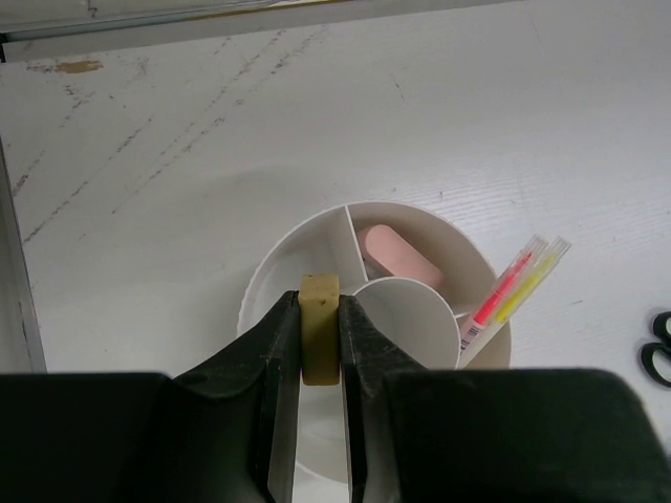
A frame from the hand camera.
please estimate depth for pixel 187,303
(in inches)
Around 11.3 inches.
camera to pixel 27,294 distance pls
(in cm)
Roughly 27.2 centimeters from the viewpoint.
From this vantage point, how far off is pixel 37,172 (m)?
Approximately 0.280 meters.
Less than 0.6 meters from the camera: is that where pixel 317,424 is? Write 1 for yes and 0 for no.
1
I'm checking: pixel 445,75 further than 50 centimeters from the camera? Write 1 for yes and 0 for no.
0
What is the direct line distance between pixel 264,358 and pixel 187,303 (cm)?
It's about 22.0 centimeters.
